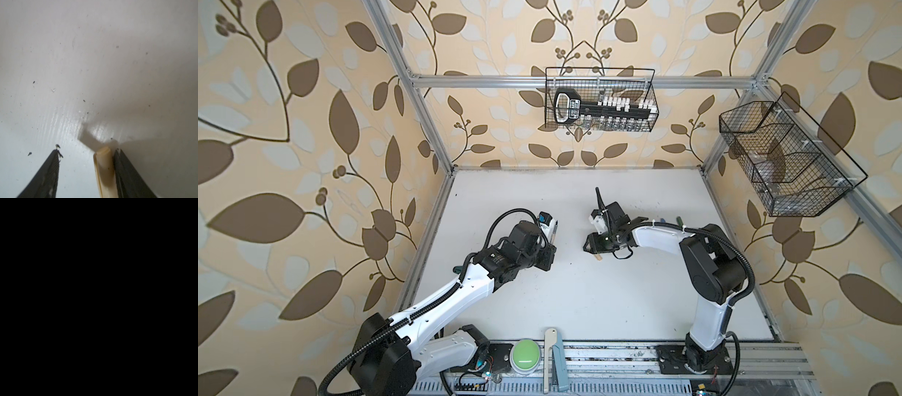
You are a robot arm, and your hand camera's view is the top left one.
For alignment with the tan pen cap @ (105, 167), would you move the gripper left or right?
right
